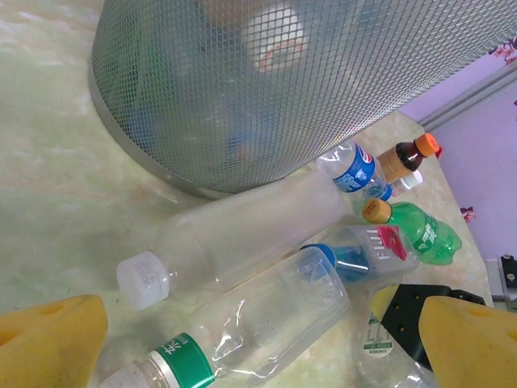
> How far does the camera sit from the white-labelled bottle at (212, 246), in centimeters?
19.6
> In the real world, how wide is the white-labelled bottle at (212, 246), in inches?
2.2
